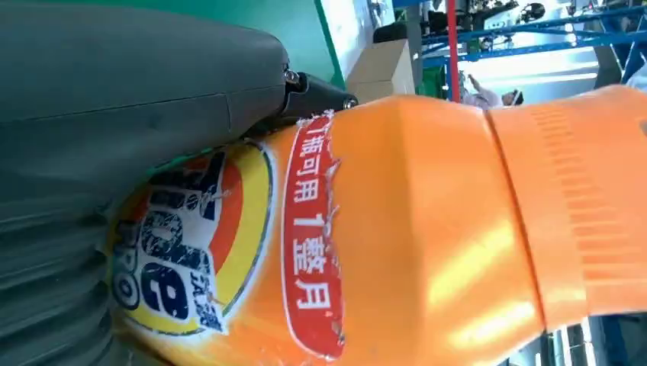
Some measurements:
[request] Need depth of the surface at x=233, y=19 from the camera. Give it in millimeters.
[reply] Roughly 444 millimeters.
